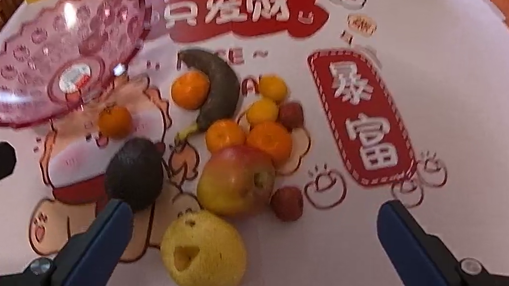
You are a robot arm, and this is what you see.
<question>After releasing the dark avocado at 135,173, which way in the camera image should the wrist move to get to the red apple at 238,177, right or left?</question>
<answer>Right.</answer>
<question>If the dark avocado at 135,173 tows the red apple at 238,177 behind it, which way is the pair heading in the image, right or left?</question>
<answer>Left.</answer>
